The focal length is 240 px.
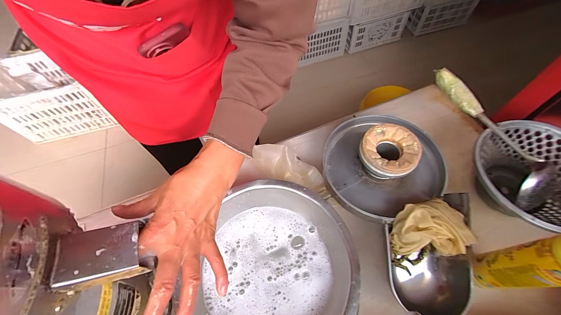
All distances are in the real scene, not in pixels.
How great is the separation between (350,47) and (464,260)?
4.660 feet

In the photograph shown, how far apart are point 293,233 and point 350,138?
257mm

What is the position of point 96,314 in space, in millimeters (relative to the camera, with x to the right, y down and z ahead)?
(-217, 186, 285)

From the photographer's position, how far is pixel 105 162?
1.258 meters

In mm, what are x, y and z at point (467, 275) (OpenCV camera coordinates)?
(315, 199, 407)

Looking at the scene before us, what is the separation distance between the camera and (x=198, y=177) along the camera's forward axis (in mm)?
264

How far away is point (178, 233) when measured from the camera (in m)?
0.253

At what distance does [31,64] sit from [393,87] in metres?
1.809

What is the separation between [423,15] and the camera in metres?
1.523

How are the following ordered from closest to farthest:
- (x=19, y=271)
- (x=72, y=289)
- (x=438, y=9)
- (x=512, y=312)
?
(x=19, y=271) < (x=72, y=289) < (x=512, y=312) < (x=438, y=9)

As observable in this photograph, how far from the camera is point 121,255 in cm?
22.2

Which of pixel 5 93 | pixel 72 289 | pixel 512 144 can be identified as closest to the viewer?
pixel 72 289

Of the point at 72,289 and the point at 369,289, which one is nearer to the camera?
the point at 72,289

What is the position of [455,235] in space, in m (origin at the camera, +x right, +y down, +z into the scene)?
(0.284, 0.126, 0.391)

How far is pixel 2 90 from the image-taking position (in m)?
1.219

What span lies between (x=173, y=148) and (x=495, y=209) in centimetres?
91.1

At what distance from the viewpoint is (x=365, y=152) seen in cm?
45.2

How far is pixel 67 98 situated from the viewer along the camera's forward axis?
1.155 metres

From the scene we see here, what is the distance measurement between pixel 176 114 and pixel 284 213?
324 millimetres

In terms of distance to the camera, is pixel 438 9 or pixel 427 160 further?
pixel 438 9

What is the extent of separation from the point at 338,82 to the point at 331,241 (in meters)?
1.624

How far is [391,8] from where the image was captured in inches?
54.33
